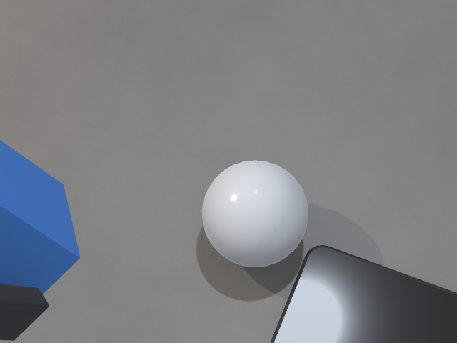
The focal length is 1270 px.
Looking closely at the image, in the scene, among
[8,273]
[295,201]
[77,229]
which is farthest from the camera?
[77,229]

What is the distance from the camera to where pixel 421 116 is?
73.4 centimetres

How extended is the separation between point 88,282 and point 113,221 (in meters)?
0.038

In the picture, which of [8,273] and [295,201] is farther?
[295,201]

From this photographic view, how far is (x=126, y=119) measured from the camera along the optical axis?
735 mm

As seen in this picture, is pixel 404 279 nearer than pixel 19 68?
Yes

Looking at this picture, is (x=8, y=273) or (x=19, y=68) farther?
(x=19, y=68)

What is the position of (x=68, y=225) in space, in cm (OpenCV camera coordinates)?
(-6.9, 2.3, 55.0)

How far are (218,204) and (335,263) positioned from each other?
0.077m

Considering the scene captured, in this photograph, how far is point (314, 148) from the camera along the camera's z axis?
72.6 centimetres

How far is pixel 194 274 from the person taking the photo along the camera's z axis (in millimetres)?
694

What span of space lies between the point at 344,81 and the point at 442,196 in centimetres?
9.0

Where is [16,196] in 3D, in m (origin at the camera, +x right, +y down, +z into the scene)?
(-0.088, 0.011, 0.530)

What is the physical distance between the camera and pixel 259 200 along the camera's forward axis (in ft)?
2.135

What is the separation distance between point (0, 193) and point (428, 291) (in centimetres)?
26.2

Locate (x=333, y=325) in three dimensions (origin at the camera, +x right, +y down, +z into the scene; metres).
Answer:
(0.056, 0.081, 0.672)

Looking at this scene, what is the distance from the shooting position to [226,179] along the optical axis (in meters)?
0.663

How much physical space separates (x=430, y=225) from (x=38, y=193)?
9.79 inches

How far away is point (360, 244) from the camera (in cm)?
70.1

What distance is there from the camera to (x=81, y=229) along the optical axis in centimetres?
70.6

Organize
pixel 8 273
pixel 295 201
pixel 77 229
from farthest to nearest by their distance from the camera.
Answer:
pixel 77 229, pixel 295 201, pixel 8 273

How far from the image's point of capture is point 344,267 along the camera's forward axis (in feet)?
2.250

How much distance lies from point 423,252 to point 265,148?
0.352ft
